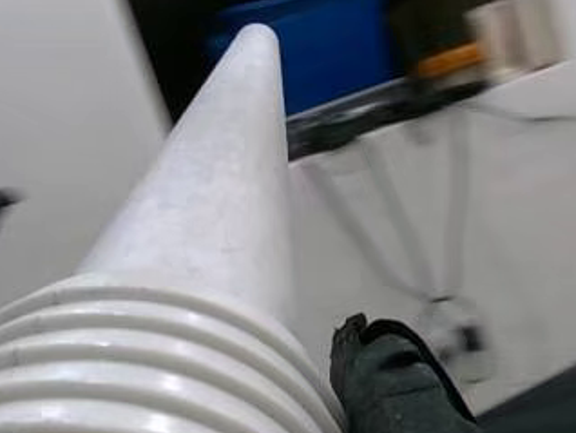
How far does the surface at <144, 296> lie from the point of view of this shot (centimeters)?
Approximately 7.2cm.
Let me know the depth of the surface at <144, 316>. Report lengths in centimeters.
Approximately 6.9cm.
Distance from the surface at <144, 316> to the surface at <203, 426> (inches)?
Approximately 0.5in.
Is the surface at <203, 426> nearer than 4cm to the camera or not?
No.
